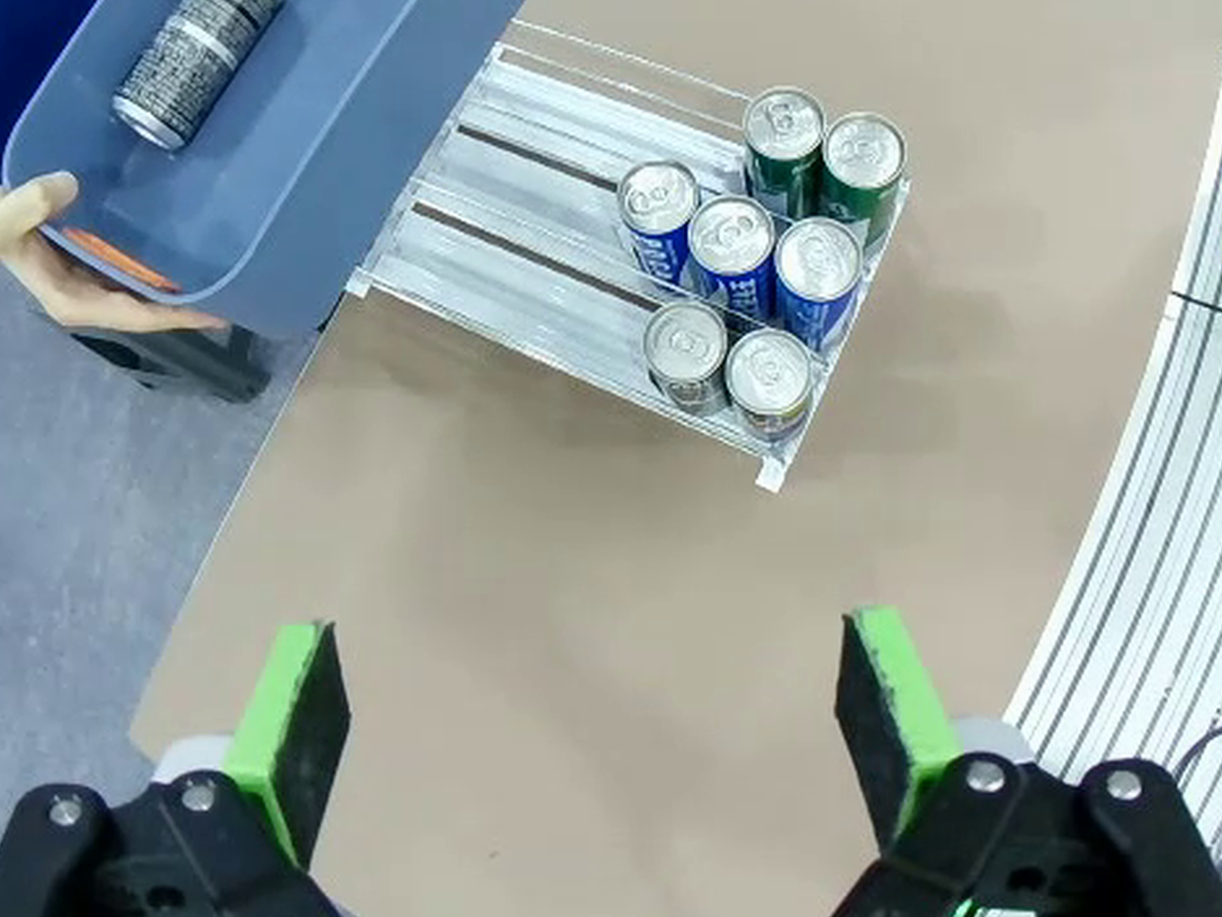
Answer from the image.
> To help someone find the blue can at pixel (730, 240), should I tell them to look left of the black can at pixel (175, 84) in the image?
no
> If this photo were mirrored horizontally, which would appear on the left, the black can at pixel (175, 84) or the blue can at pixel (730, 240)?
the blue can
